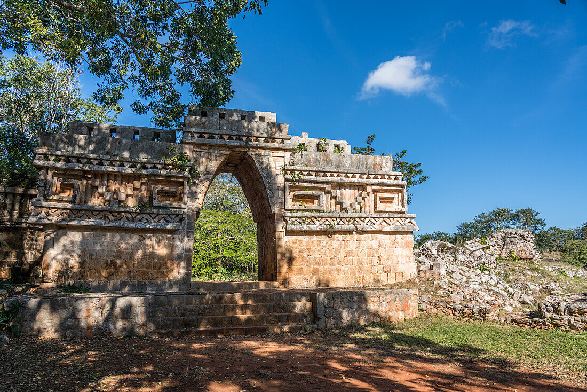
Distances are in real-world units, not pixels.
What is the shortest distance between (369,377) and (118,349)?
3.95 m

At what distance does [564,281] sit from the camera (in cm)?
1224

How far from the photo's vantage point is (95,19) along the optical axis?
7.95 m

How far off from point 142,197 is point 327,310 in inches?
243

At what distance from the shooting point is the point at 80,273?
366 inches

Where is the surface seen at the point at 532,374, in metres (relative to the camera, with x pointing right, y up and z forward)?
(3.46, -2.58, 5.04)

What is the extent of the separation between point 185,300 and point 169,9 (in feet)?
31.8

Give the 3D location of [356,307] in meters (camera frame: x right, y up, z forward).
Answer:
(1.48, -2.64, 8.23)

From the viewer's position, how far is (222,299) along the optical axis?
754 centimetres

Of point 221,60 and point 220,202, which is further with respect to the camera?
point 220,202

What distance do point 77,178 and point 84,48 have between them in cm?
363

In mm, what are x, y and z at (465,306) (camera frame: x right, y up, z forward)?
(4307, -2766, 8758)

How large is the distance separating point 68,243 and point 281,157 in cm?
651

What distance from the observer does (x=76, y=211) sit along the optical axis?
9.55m

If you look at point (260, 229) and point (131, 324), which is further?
point (260, 229)

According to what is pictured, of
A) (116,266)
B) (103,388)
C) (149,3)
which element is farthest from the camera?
(149,3)

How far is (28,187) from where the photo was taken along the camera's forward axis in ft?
35.6

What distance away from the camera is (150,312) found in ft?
22.4

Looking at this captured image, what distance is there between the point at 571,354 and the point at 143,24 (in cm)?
1471

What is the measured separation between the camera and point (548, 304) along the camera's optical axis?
793cm

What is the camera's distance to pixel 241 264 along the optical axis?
713 inches

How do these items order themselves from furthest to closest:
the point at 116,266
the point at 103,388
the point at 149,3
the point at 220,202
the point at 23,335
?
the point at 220,202
the point at 149,3
the point at 116,266
the point at 23,335
the point at 103,388
